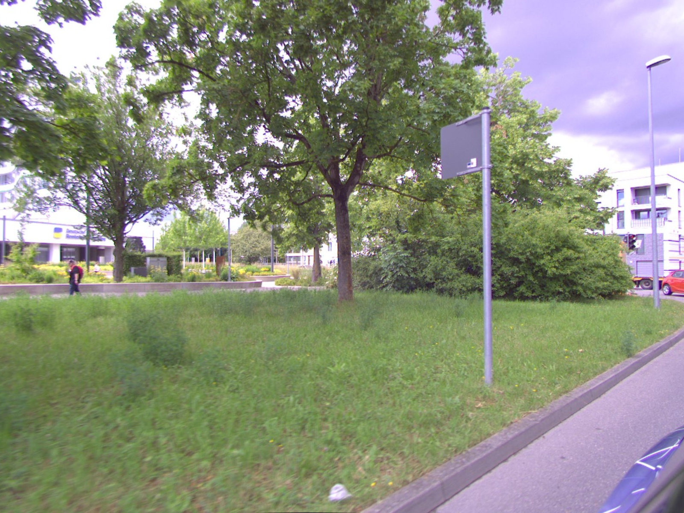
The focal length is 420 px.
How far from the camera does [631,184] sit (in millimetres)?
59235

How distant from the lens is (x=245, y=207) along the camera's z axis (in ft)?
49.0

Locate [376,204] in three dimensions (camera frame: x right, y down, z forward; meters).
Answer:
(1.64, -2.42, 20.60)

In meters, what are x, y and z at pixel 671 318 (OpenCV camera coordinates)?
(8.15, 1.47, 11.24)

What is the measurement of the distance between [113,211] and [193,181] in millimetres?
9226

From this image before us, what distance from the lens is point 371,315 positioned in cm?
861

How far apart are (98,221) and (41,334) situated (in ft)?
46.1

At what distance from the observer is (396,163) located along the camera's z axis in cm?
1652

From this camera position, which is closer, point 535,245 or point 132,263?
point 535,245

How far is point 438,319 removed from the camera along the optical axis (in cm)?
872

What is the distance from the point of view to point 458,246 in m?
18.3

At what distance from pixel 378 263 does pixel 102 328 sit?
1399cm

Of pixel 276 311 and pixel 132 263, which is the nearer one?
pixel 276 311

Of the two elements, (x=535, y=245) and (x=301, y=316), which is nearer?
(x=301, y=316)

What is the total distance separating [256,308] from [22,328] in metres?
4.88

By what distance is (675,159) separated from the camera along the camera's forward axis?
64071 mm

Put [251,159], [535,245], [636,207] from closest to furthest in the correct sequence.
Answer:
[251,159] < [535,245] < [636,207]

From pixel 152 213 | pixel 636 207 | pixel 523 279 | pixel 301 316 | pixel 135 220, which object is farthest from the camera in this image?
pixel 636 207

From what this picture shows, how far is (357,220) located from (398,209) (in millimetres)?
2688

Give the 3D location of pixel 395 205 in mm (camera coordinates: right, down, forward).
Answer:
(2492, -2330, 20359)

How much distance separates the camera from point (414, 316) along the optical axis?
9.07m

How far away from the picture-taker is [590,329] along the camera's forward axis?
8039 millimetres

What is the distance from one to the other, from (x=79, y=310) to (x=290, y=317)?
17.6ft
